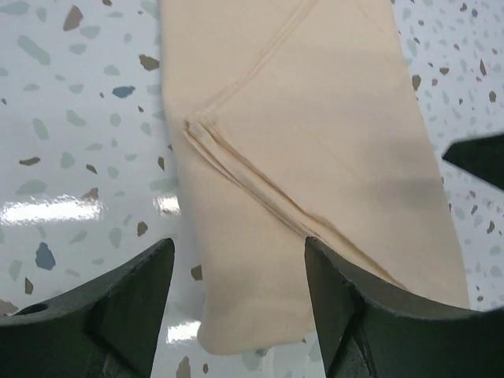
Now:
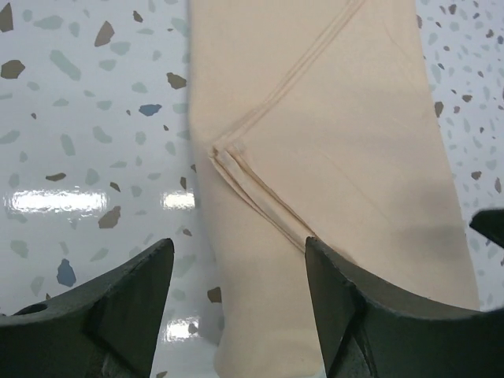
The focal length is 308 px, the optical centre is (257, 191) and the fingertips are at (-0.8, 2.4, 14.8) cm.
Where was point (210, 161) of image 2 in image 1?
[183, 134]
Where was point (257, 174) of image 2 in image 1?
[232, 145]
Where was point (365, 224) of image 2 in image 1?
[343, 189]
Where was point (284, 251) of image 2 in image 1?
[262, 219]
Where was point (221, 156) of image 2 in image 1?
[193, 127]
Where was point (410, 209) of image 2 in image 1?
[389, 174]
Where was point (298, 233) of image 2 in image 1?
[274, 201]
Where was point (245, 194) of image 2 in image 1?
[219, 165]
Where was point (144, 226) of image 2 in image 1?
[123, 207]
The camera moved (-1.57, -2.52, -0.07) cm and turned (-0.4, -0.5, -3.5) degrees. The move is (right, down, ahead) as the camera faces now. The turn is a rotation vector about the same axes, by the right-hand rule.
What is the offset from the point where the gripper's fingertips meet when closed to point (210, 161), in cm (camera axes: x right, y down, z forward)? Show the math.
Match in image 1: (183, 134)
Lens distortion: small
Without the rotation = (183, 134) rotated by (0.4, 0.5, 3.5) degrees = (189, 128)
Parallax in y = 128 - 161 = -33 px
Pixels from centre = 128 - 191 = -63 px
Depth = (focal length * move down - pixels from centre * move ahead) / parallax = (308 * (-2.52) - (-63) * (-0.07)) / (-33) = (-776.16 - 4.41) / (-33) = -780.57 / (-33) = 23.7 cm
Right of the camera = (x - centre x) * depth / focal length = (210 - 257) * 23.7 / 308 = -3.6 cm
Down from the camera = (y - centre y) * depth / focal length = (161 - 191) * 23.7 / 308 = -2.3 cm
From the fingertips = (right, down, depth) - fingertips = (-3.6, -2.3, 23.7) - (-0.8, 2.4, 14.8) = (-2.8, -4.7, 8.9) cm
If I closed now, would that point be between the fingertips? no
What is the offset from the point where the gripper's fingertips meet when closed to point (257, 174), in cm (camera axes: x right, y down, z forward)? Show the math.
Match in image 1: (232, 145)
Lens distortion: small
Without the rotation = (232, 145) rotated by (0.4, 0.5, 3.5) degrees = (238, 141)
Parallax in y = 141 - 174 = -33 px
Pixels from centre = 141 - 191 = -50 px
Depth = (focal length * move down - pixels from centre * move ahead) / parallax = (308 * (-2.52) - (-50) * (-0.07)) / (-33) = (-776.16 - 3.5) / (-33) = -779.66 / (-33) = 23.6 cm
Right of the camera = (x - centre x) * depth / focal length = (257 - 257) * 23.6 / 308 = 0.0 cm
Down from the camera = (y - centre y) * depth / focal length = (174 - 191) * 23.6 / 308 = -1.3 cm
From the fingertips = (right, down, depth) - fingertips = (0.0, -1.3, 23.6) - (-0.8, 2.4, 14.8) = (0.8, -3.7, 8.8) cm
If I closed now, would that point be between the fingertips? no
